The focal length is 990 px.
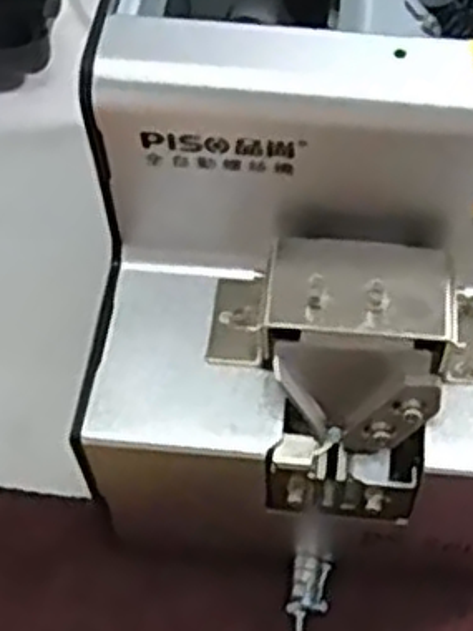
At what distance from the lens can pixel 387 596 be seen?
0.980 ft

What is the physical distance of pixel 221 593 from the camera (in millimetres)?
302

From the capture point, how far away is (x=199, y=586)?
30.4 cm

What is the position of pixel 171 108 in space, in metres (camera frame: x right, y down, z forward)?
(-0.015, -0.048, 0.226)

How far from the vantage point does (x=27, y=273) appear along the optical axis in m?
0.374

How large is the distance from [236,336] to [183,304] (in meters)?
0.018

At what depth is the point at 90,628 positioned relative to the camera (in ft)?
0.987

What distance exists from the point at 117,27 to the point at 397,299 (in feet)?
0.302

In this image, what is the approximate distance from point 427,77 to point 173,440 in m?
0.106

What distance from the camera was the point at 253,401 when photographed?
0.826 feet

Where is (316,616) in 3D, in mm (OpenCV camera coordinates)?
(24, 86, 296)

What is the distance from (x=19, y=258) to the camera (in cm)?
37.7

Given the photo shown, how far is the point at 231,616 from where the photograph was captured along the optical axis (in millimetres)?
299

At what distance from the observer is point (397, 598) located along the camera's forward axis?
0.978 feet

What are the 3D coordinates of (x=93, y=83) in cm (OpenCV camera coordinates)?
(-3.2, -5.2, 22.3)
